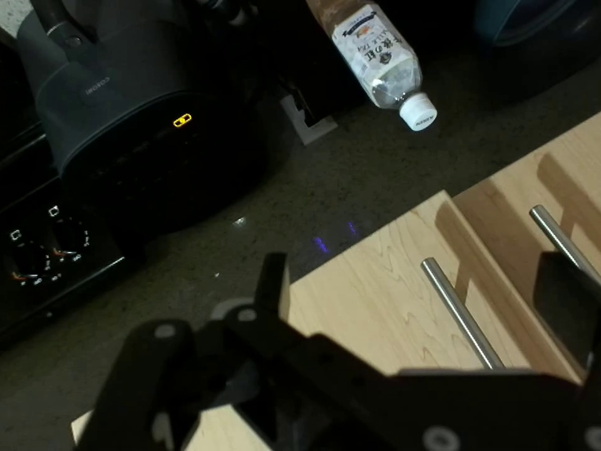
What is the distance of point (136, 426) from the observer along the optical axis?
0.266 ft

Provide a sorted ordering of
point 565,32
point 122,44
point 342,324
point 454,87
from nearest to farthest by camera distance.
point 342,324 < point 122,44 < point 565,32 < point 454,87

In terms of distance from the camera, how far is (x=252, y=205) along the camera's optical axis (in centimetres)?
82.0

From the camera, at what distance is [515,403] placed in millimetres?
85

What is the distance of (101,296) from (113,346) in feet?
0.308

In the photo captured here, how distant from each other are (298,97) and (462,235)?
0.515 metres

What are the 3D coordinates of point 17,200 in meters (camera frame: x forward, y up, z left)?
(0.810, 0.042, 0.476)

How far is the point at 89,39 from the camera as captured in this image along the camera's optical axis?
611 mm

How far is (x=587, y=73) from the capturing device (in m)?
0.732

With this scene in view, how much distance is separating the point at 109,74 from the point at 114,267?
295mm

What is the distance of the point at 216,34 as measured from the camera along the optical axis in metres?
0.820

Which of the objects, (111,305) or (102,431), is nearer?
(102,431)

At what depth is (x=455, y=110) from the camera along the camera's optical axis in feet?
2.535

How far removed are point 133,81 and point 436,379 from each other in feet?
1.916

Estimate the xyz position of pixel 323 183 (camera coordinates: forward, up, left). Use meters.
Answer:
(0.797, 0.074, -0.042)

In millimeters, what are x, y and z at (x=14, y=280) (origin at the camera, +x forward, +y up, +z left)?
(747, -86, 444)

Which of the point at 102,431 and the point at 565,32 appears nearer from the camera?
the point at 102,431

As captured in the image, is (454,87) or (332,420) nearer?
(332,420)

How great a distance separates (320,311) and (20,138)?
0.687m

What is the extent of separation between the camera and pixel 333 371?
87 millimetres

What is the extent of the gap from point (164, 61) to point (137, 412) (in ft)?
1.935

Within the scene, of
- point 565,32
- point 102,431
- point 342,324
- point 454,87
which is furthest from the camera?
point 454,87

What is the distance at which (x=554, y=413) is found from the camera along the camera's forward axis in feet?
0.268
